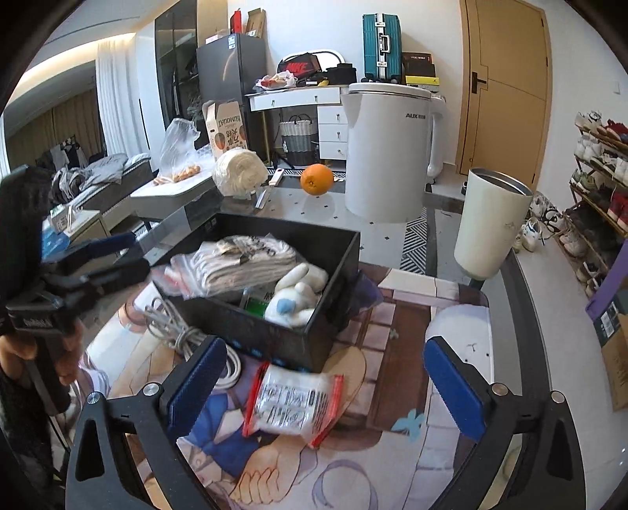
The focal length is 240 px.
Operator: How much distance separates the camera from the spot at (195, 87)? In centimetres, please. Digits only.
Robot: 171.3
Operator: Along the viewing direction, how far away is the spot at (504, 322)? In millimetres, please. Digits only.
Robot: 212
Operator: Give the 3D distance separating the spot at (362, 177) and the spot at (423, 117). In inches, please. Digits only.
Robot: 5.5
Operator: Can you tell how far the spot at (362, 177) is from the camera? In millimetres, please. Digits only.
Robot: 357
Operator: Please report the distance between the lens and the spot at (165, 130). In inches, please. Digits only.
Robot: 81.9
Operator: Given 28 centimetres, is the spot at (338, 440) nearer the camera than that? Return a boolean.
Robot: True
